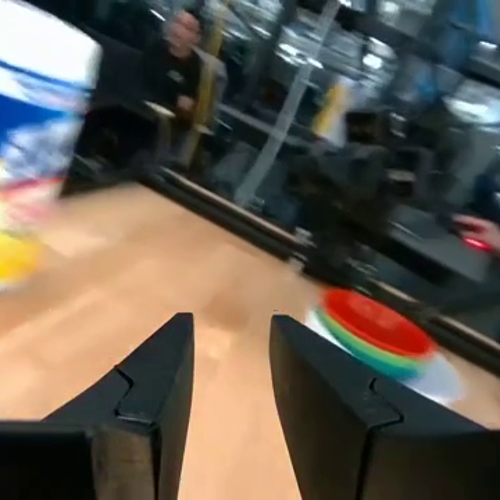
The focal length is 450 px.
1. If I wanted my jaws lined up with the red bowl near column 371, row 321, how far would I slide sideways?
Right: 16.7 centimeters
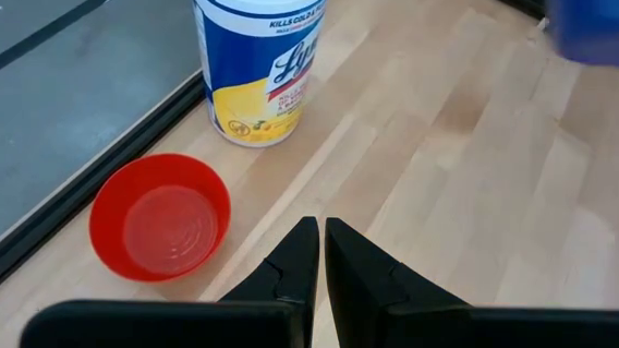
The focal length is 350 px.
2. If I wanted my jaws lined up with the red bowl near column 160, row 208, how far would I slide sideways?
Left: 13.7 centimeters
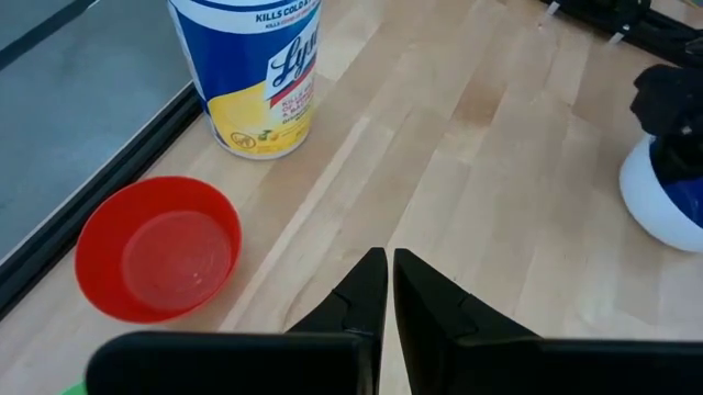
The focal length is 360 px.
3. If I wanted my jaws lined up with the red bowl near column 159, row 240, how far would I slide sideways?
Left: 18.6 centimeters
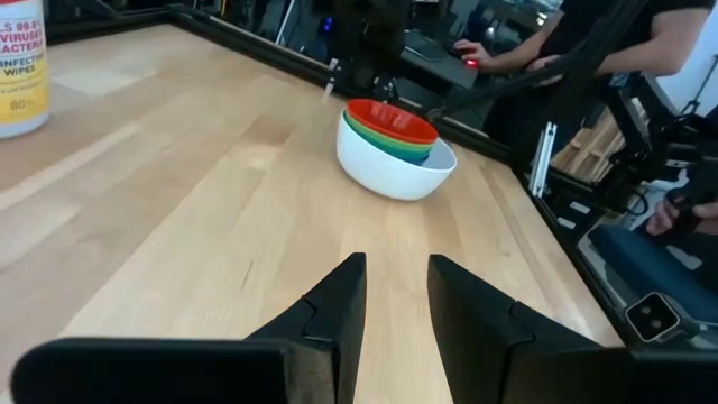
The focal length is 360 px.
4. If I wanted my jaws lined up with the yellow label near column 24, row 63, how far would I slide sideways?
Left: 25.7 centimeters
